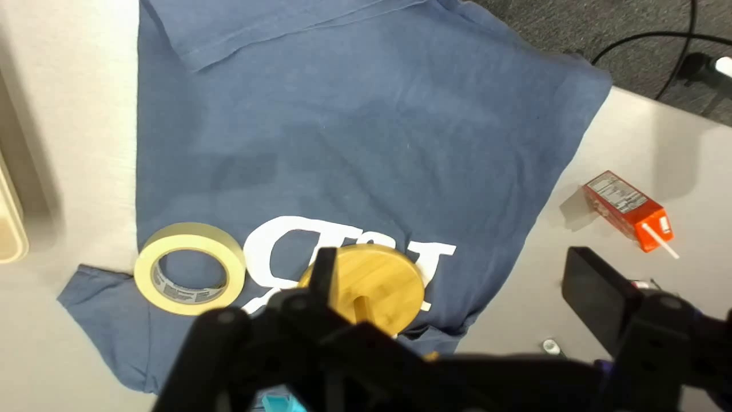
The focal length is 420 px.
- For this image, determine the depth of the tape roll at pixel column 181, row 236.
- I'd say 433mm.
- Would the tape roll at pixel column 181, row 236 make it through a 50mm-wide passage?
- no
